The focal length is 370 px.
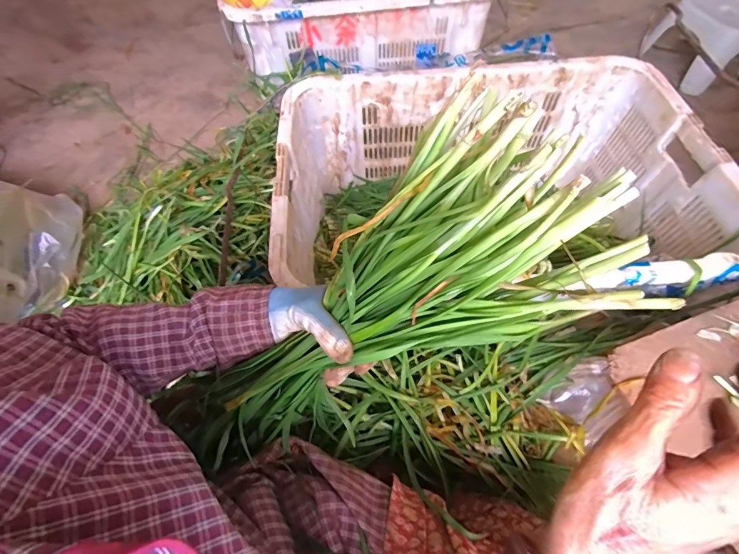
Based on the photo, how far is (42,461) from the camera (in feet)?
0.626

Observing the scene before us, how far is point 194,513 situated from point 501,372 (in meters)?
0.437

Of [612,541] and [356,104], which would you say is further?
[356,104]

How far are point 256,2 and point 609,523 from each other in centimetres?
106.1

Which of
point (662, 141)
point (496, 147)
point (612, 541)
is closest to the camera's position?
point (612, 541)

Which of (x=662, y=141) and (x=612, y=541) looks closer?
(x=612, y=541)

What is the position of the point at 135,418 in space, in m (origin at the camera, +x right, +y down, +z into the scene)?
(-0.157, 0.095, 0.247)

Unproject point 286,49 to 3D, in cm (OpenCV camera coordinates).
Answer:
(-20.5, -56.2, 90.6)

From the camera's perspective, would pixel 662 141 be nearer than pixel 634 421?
No

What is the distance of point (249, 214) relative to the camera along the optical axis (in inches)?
30.20

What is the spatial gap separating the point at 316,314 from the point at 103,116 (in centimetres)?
135.1

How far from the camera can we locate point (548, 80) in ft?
2.301

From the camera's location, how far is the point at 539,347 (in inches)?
21.89

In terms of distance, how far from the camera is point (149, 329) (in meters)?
0.343

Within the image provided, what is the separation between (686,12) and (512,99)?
4.741 ft

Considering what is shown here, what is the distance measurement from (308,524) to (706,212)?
70.1 cm

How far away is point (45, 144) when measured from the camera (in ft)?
3.699

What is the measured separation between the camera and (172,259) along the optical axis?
0.678 meters

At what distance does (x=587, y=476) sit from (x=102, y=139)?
1.428 metres

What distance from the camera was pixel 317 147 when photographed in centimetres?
77.9

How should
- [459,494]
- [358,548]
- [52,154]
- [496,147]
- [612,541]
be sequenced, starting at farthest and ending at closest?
1. [52,154]
2. [459,494]
3. [358,548]
4. [496,147]
5. [612,541]

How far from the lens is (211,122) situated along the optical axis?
47.08 inches

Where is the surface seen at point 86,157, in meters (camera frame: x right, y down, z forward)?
(-0.841, -0.353, 1.091)
